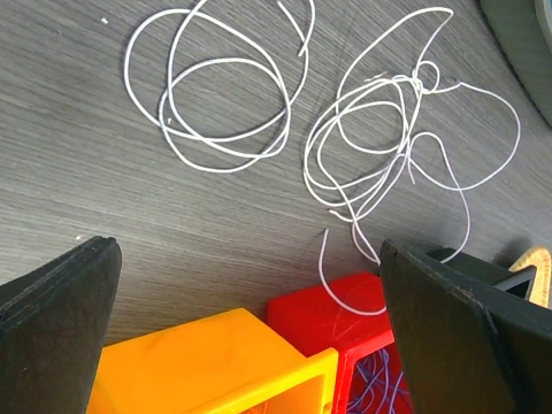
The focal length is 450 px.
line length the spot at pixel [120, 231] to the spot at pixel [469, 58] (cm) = 31.8
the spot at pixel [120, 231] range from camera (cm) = 22.8
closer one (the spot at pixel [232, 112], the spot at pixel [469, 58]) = spot at pixel [232, 112]
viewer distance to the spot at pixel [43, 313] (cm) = 9.4
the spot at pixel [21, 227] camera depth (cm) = 19.8
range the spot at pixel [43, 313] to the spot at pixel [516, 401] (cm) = 9.1
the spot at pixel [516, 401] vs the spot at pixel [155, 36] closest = spot at pixel [516, 401]
